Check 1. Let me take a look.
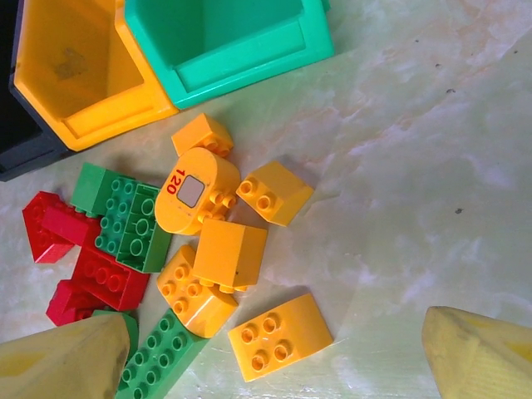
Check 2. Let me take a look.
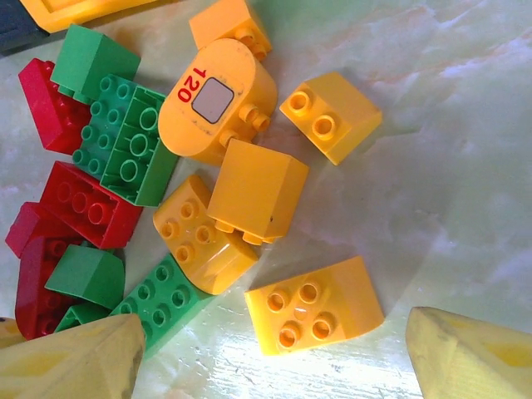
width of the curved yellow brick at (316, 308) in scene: 32 mm
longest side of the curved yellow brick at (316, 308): 60 mm
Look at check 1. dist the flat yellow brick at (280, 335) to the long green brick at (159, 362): 90 mm
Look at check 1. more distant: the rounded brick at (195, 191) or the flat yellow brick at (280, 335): the rounded brick
